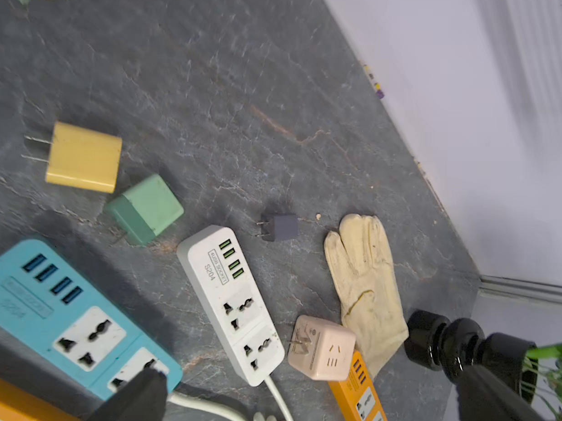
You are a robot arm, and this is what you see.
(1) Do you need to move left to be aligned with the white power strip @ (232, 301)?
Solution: yes
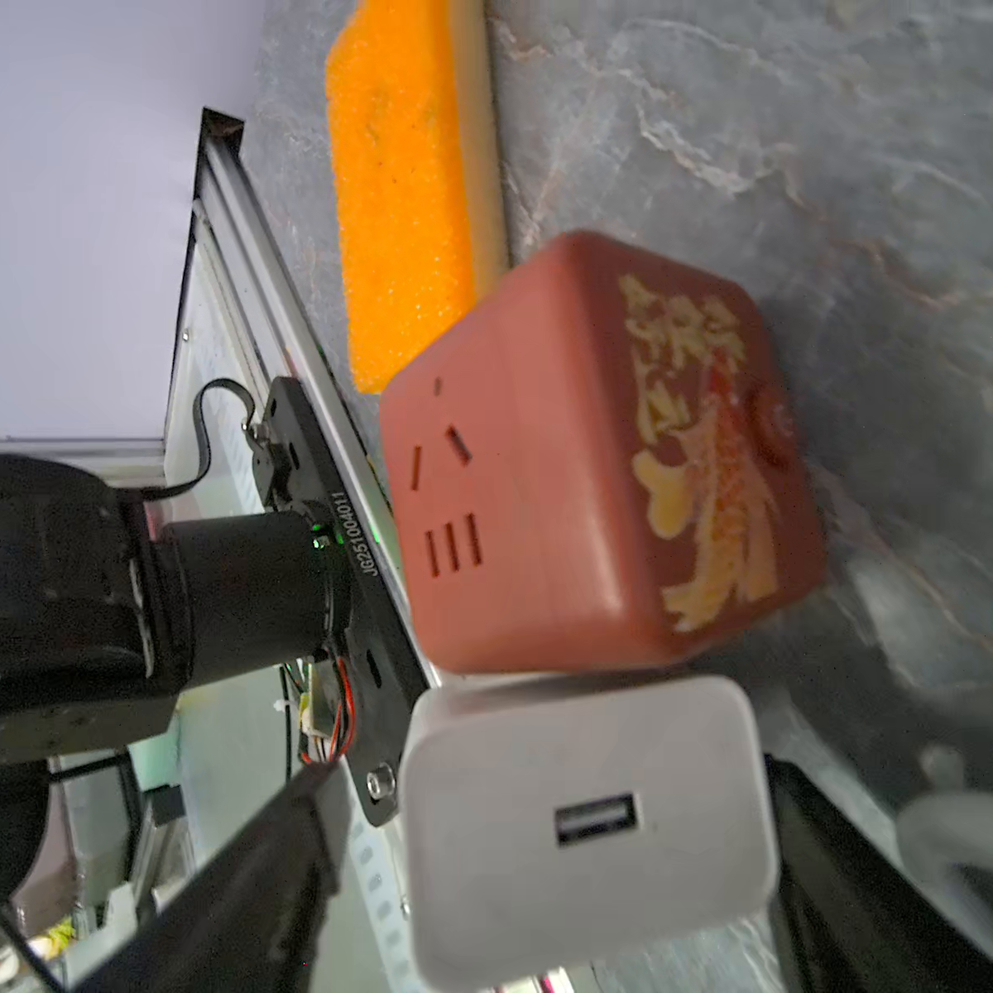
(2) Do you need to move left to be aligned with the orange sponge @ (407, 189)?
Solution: yes
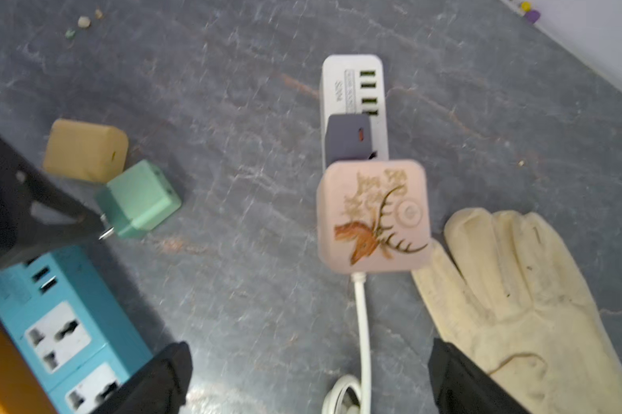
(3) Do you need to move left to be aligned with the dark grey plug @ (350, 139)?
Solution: no
